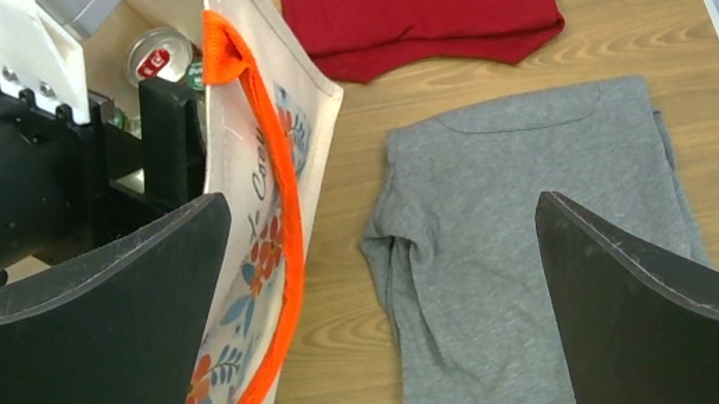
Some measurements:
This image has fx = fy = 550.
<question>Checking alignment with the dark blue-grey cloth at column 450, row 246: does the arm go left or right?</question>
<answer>Right.</answer>
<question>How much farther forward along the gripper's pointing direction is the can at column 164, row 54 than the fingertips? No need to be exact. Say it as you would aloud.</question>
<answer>Nine inches.</answer>
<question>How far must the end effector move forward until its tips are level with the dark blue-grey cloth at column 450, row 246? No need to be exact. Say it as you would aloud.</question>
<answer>Five inches.</answer>
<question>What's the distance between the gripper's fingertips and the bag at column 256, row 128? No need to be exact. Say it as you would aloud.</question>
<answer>Seven inches.</answer>
